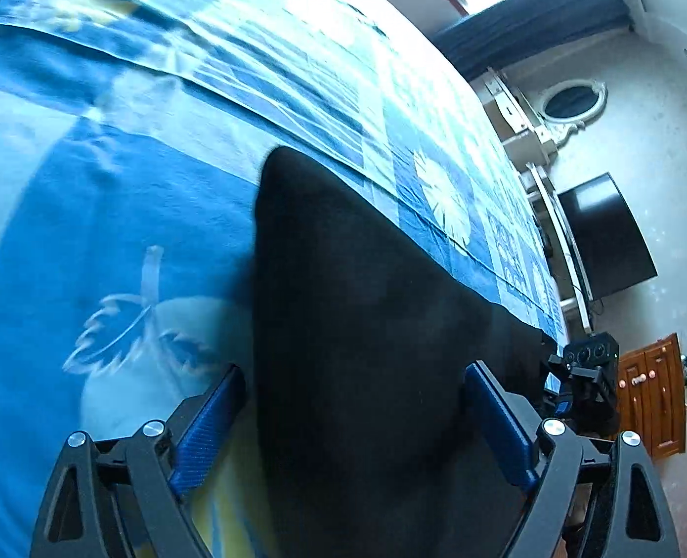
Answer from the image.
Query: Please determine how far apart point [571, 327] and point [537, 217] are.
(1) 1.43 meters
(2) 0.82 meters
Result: 2
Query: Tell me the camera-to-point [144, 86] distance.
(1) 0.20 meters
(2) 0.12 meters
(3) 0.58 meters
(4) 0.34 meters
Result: 2
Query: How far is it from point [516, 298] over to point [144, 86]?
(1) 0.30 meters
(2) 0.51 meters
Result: 2
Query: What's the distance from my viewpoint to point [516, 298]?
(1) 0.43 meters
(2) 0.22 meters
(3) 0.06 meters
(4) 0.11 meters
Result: 1
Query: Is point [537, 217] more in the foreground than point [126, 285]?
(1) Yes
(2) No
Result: 2
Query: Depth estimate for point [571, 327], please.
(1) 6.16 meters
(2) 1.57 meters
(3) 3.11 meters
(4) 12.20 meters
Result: 2
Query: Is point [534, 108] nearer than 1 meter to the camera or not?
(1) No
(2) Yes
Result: 1
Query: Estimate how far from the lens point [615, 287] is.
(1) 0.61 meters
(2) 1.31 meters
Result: 2
